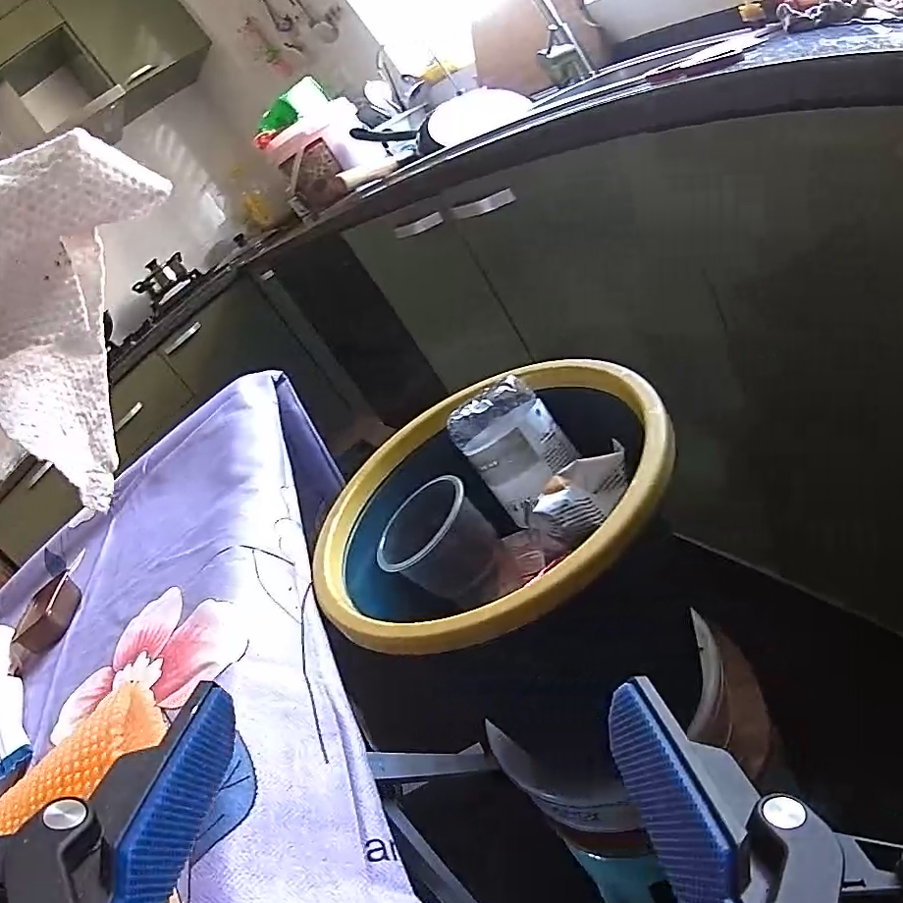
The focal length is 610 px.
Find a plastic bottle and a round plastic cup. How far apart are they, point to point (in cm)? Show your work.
Plastic bottle: pixel (504, 430), depth ≈ 38.9 cm
Round plastic cup: pixel (439, 541), depth ≈ 37.8 cm
Gap across the image ≈ 8.5 cm
Depth gap = 38.9 − 37.8 = 1.1 cm
Total distance = √(gap across the image² + depth gap²) = √(8.5² + 1.1²) = 8.6 cm
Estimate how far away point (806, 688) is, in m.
0.743
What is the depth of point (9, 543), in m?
1.761
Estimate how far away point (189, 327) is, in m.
1.845
